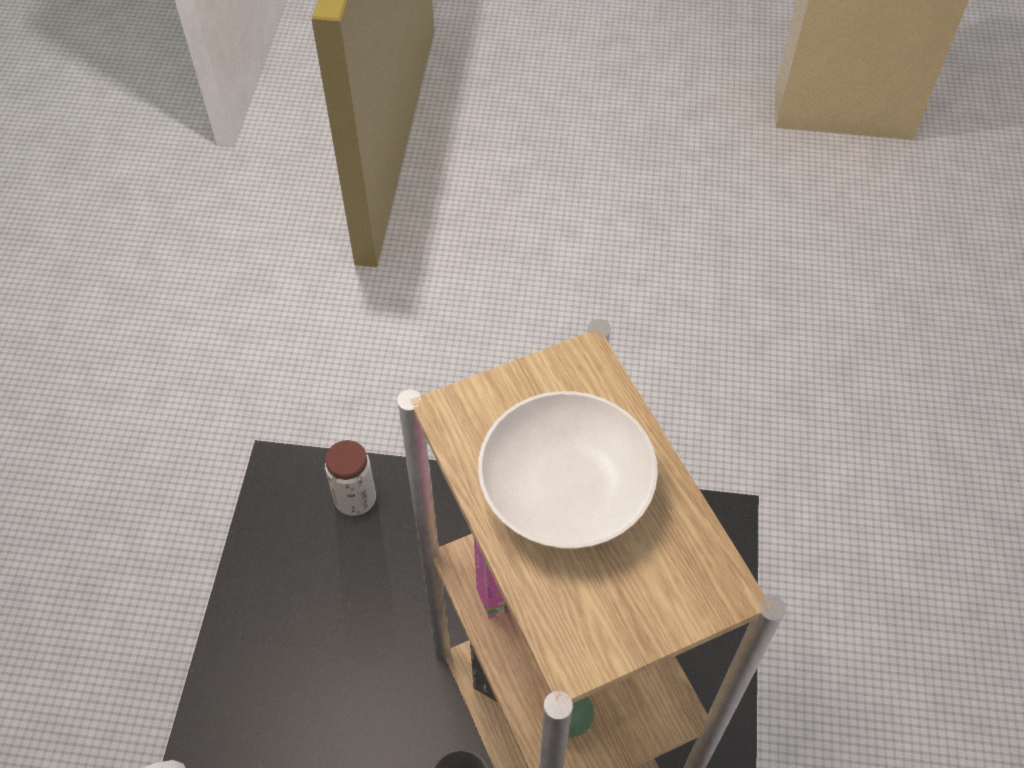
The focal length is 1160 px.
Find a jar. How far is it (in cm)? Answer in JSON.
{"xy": [350, 477], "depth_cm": 159.5}
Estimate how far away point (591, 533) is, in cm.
95.2
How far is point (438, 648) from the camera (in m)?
1.53
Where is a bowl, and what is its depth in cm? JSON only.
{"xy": [567, 469], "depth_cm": 99.5}
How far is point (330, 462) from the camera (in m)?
1.60
